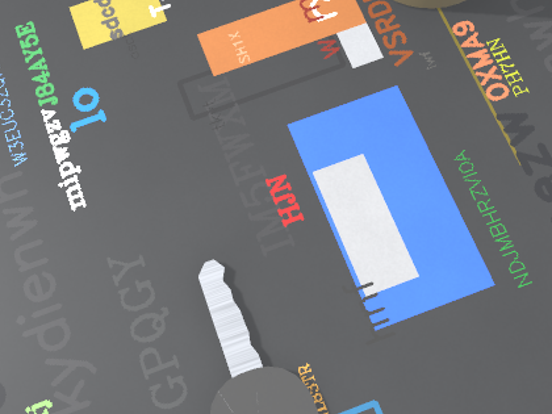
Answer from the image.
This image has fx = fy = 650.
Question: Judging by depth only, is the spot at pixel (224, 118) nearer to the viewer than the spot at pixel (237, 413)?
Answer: No

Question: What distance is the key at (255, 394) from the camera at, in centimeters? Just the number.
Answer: 15.5

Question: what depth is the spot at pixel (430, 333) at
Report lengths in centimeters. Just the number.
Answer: 16.4

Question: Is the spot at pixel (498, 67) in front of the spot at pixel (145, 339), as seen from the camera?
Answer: No

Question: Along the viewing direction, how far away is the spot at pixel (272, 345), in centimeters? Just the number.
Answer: 16.2

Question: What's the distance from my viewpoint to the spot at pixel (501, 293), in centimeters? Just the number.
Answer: 16.7

